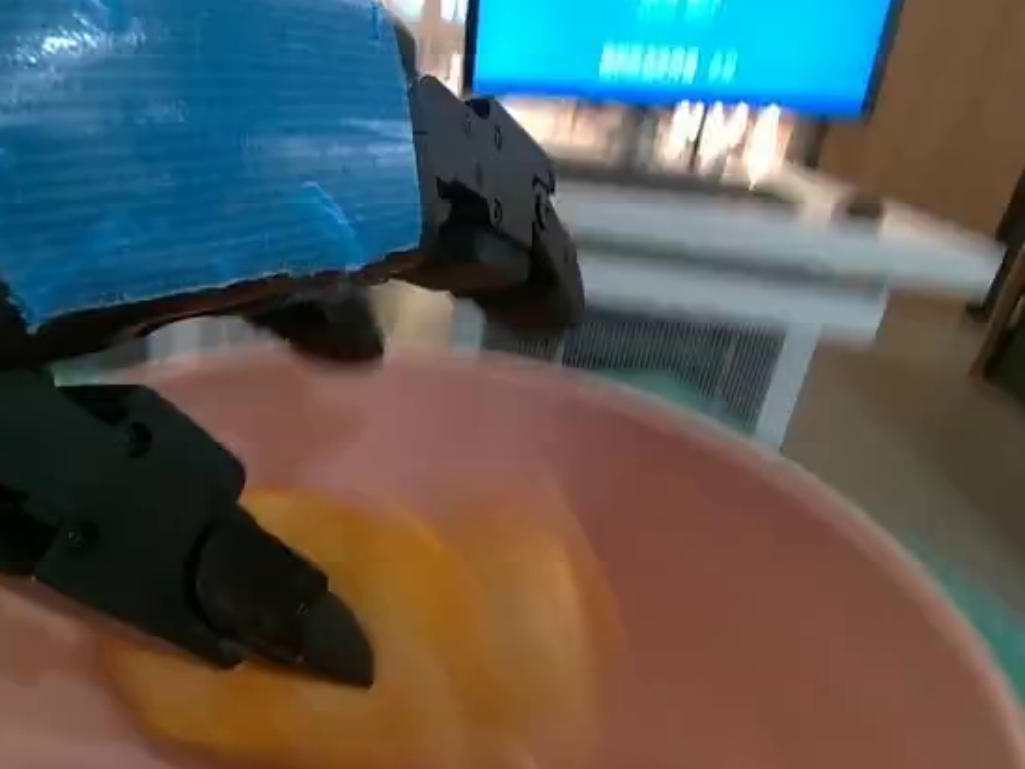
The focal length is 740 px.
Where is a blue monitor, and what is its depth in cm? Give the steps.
Location: (648, 19)
Edge pixels: (469, 26), (891, 26)
Apparent span = 891 − 469 = 422 px
Actual span ≈ 57.4 cm
Depth = focal length × actual span ÷ apparent span = 740 × 57.4 ÷ 422 = 100.7 cm
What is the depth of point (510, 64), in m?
1.07
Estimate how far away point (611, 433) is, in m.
0.22
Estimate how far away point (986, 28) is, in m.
3.04
